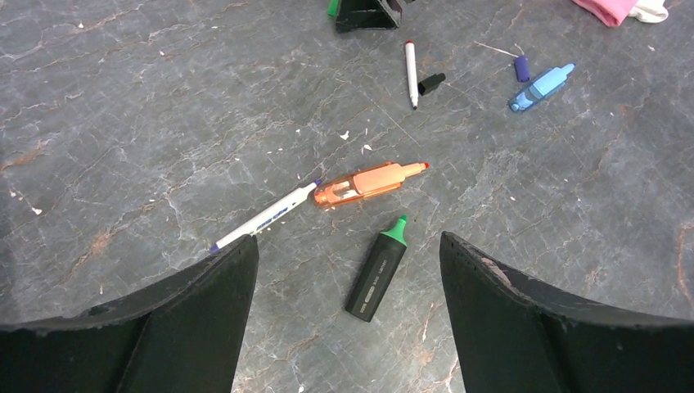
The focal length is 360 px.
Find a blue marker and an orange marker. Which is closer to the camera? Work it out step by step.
Blue marker: pixel (550, 81), depth ≈ 40.6 cm
Orange marker: pixel (376, 180), depth ≈ 33.0 cm
Compare the depths: 33.0 < 40.6
Answer: orange marker
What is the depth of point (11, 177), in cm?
28.8
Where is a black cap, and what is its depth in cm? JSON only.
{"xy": [430, 83], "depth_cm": 37.8}
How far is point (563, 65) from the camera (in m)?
0.436
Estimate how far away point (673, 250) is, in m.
0.379
